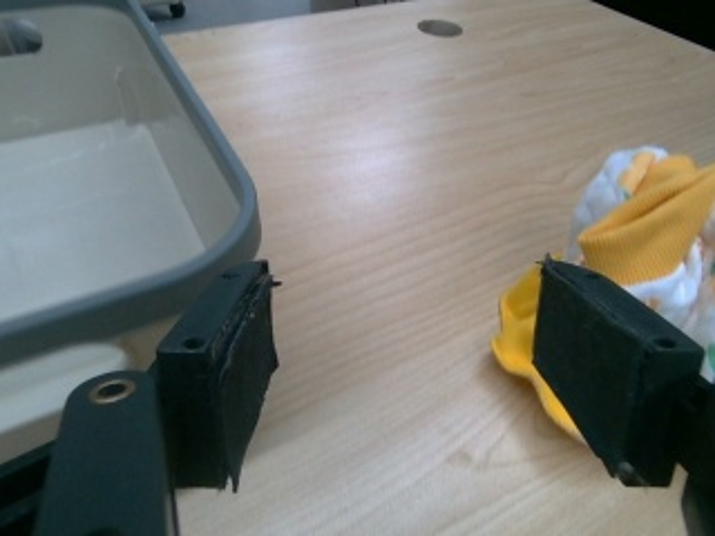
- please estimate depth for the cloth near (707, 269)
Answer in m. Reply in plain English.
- The cloth near (707, 269) sits 0.184 metres from the camera.
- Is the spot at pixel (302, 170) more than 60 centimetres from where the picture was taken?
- no
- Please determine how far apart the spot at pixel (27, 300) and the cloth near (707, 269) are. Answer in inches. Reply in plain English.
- The real-world distance between the spot at pixel (27, 300) and the cloth near (707, 269) is approximately 11.8 inches.
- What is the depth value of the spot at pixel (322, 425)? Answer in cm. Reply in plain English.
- The distance between the lens and the spot at pixel (322, 425) is 20.2 centimetres.
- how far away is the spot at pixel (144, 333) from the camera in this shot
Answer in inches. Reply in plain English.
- The spot at pixel (144, 333) is at a depth of 5.5 inches.
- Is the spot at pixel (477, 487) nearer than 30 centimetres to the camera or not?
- yes
